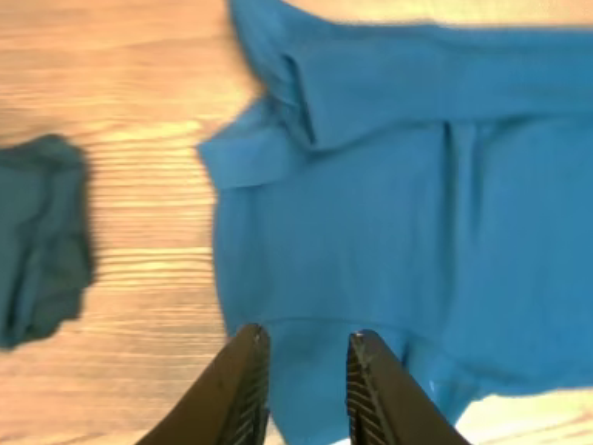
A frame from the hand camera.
How far do the fingertips need to slide left or right to match up with the garment seen at <511, 193>?
=> 19.3 centimeters to the right.
How far ahead, along the approach direction, is the garment seen at <511, 193> from the gripper fingers?
=> 35.6 centimeters.
